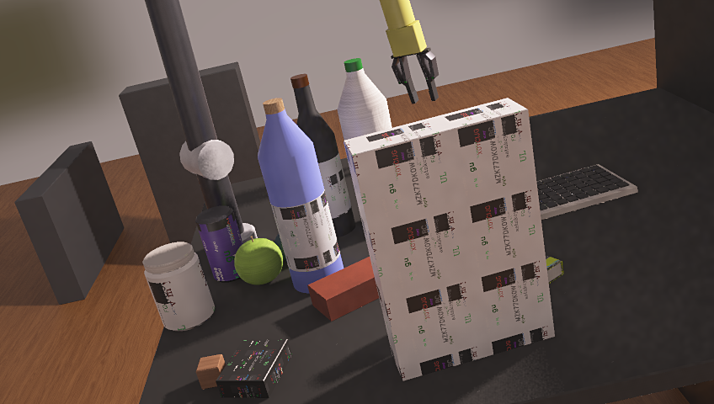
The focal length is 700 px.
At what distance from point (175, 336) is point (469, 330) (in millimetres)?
484

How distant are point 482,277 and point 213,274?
0.56 m

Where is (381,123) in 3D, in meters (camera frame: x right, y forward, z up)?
(0.043, 1.214, 0.136)

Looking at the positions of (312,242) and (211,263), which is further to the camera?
(211,263)

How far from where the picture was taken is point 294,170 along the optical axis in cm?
105.6

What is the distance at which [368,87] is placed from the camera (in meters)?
1.20

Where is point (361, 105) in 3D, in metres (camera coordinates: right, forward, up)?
(0.008, 1.196, 0.164)

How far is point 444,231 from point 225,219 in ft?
1.62

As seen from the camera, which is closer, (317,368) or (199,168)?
(317,368)

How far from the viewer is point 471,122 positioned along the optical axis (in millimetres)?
784

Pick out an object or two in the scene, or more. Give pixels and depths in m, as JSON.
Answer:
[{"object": "can", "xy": [220, 241], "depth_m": 1.200}, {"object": "box", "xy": [254, 369], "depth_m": 0.927}, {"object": "bottle", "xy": [297, 199], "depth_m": 1.073}]

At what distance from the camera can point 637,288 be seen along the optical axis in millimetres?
963

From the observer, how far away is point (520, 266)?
0.86 metres

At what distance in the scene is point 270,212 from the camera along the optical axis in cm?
149.0

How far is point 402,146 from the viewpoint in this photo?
774 mm

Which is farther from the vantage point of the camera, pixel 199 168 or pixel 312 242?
pixel 199 168

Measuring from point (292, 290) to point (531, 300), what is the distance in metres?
0.43

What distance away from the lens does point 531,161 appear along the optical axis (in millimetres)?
809
